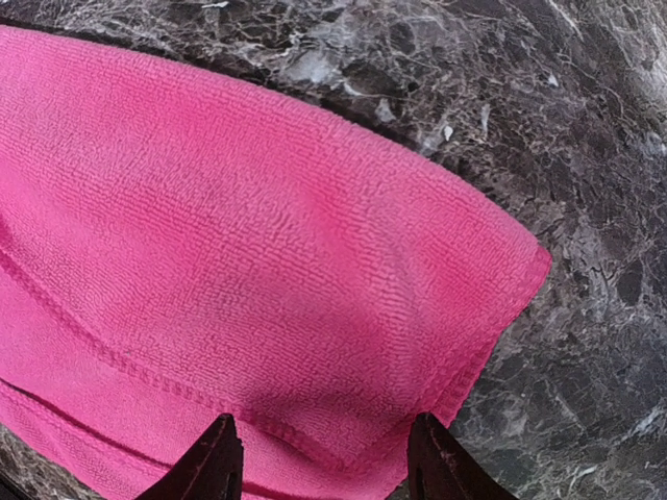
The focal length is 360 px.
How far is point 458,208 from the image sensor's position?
0.267ft

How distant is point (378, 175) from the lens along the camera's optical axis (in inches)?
3.22

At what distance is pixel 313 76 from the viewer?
93mm

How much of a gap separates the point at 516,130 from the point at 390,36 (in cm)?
4.7

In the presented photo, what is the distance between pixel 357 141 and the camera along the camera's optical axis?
0.081 m

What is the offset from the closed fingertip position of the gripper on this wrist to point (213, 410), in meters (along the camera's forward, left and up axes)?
(0.005, 0.034, 0.003)

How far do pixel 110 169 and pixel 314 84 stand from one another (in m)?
0.061

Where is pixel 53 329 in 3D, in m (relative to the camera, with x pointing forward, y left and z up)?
(0.095, 0.091, -0.027)

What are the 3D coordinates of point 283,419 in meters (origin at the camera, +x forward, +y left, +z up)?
(0.100, 0.012, -0.051)

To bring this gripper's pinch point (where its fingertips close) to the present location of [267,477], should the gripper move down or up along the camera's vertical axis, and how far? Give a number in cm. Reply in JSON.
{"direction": "down", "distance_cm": 2.5}

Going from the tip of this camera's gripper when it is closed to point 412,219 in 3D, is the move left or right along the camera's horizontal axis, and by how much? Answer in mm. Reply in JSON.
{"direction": "right", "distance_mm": 21}

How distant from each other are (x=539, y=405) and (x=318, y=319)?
0.089m

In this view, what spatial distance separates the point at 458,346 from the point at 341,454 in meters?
0.052

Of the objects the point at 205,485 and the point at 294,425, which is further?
the point at 294,425

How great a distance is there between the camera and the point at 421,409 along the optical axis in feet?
0.318

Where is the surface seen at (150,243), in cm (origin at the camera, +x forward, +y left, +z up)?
(8.9, 4.7, 0.2)

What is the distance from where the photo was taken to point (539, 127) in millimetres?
93

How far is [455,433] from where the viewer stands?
10.6 cm

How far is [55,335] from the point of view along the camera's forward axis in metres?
0.095

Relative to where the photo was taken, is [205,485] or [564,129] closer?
[205,485]

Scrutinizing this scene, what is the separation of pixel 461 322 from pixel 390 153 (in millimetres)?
47

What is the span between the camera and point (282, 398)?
98 millimetres

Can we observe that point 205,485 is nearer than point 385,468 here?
Yes

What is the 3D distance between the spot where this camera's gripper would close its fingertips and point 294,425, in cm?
1.2

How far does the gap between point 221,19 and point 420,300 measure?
0.331ft
